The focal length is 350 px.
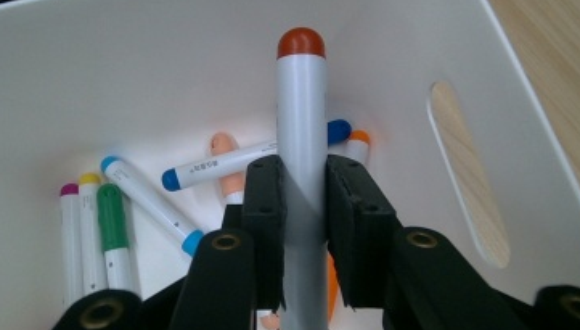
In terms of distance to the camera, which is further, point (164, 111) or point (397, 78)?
point (164, 111)

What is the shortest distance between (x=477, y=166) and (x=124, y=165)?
25.4 centimetres

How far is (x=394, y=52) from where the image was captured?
0.597 feet

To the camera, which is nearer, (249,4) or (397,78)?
(249,4)

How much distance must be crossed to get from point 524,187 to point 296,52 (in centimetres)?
9.0

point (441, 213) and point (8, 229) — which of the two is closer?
point (441, 213)

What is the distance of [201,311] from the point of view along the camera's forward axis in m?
0.054

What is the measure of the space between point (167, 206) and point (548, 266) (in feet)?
0.679

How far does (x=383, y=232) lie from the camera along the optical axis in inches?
2.98

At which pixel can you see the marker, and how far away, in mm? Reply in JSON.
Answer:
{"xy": [301, 127], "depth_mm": 96}

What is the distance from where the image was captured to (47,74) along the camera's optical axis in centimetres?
16.7

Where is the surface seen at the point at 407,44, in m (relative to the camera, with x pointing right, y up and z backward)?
(0.057, 0.058, -0.171)

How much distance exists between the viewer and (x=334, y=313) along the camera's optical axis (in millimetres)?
230

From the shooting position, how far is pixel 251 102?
235mm

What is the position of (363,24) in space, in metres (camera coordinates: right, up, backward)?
(0.038, 0.072, -0.181)

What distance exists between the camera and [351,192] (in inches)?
3.27

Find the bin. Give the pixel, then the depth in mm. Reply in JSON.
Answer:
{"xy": [174, 45], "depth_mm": 171}

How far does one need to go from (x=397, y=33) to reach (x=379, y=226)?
0.423ft

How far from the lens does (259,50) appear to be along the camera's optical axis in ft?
0.629
